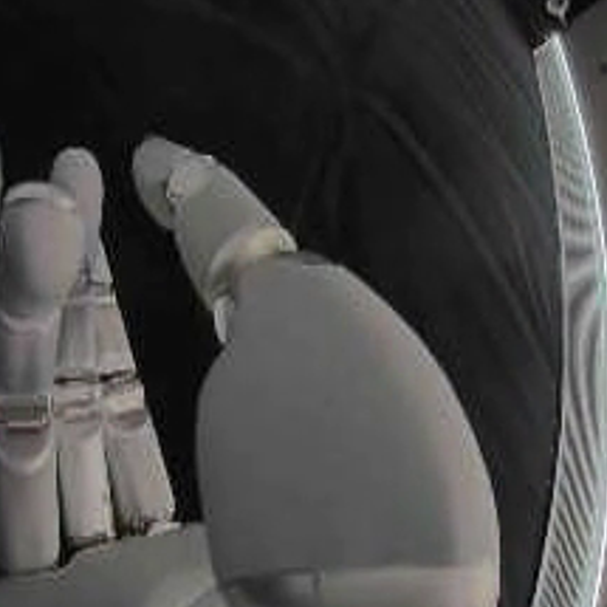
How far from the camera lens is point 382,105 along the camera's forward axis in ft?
3.449

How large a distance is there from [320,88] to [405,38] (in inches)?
19.77

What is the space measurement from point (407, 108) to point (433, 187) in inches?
7.94

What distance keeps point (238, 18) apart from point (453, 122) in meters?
0.835

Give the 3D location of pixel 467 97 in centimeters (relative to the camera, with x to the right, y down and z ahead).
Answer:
(66.7, -61.8, 139.4)

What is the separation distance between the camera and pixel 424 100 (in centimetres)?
119.6

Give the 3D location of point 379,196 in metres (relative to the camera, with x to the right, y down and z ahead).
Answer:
(0.202, -0.217, 0.991)

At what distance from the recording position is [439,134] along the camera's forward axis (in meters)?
1.213

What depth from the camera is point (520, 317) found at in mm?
1444

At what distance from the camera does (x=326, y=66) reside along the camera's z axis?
3.070ft

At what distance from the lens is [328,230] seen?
2.847 feet

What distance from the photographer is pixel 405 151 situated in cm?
108.5

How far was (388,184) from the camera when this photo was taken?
3.337ft

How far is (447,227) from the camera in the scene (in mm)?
1167

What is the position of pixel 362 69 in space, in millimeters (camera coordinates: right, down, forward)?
(191, -518, 1023)

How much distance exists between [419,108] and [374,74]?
0.656 ft
